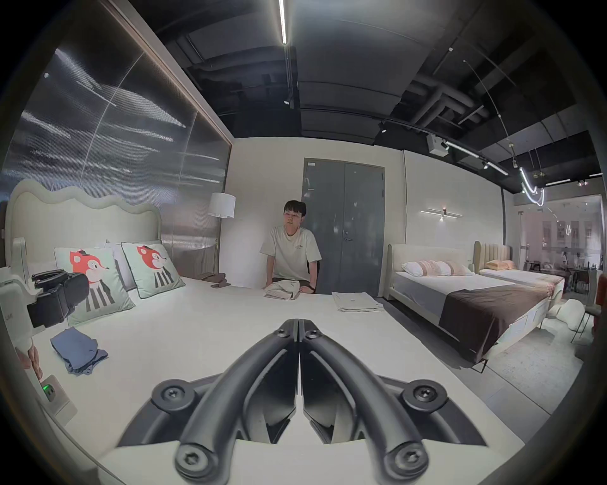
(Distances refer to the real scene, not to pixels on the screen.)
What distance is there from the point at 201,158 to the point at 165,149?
753mm

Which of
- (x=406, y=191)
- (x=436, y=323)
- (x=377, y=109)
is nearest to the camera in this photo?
(x=436, y=323)

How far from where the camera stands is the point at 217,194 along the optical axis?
208.7 cm

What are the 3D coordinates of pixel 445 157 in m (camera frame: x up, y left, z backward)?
(1.896, -3.117, -2.820)

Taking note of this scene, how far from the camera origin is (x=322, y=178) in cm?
286.0

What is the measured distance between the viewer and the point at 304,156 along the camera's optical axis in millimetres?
2852

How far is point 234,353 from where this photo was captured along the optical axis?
1.681 feet

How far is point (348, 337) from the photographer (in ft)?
2.276

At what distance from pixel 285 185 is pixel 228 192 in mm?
997

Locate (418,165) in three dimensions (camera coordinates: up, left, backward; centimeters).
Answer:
(150.3, -222.7, -280.8)

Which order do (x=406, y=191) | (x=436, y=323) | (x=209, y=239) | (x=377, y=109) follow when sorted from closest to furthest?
(x=436, y=323), (x=377, y=109), (x=209, y=239), (x=406, y=191)

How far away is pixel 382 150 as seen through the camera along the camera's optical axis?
112.06 inches

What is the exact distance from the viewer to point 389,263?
2.773m

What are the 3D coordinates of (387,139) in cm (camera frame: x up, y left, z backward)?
(200.8, -160.4, -283.8)

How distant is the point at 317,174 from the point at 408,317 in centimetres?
258.1

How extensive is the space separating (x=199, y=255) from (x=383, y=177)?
10.628ft

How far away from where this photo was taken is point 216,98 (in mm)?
2557

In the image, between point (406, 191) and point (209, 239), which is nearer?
point (209, 239)

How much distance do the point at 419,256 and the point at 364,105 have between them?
2470mm

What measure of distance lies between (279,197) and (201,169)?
1.300 metres

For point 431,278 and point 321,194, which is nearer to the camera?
point 431,278

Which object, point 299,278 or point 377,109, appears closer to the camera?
point 299,278

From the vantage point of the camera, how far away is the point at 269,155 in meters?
2.855
